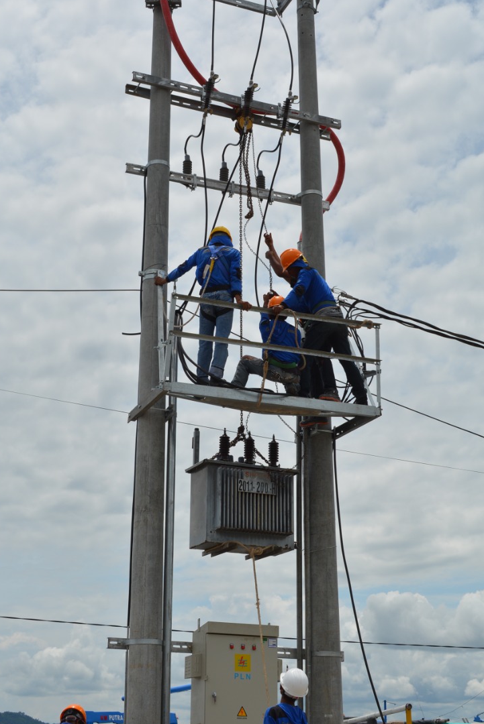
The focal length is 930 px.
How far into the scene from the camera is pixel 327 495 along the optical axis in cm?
1181

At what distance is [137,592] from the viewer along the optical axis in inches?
415

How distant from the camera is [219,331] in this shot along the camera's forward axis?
11183 mm

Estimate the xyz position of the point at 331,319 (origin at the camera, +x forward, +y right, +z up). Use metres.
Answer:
(11.15, 1.09, 0.51)

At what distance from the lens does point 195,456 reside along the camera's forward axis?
36.8 feet

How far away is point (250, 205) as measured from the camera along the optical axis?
12796 mm

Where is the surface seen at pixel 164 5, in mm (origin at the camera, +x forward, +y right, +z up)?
(12473, -1049, 4856)

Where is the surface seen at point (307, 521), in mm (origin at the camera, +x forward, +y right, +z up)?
(11703, 829, -2007)

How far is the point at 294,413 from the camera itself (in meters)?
11.0

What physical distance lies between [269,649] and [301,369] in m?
3.28

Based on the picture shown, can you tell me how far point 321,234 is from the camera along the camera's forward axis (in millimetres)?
12833

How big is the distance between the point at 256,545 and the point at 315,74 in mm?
6979

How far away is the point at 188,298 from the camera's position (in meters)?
10.0

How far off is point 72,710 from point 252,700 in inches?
93.7

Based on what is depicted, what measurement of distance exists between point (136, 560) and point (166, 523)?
537 millimetres

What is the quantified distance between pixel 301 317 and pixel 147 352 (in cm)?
195

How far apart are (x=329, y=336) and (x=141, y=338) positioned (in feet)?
7.62

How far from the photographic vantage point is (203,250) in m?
11.5
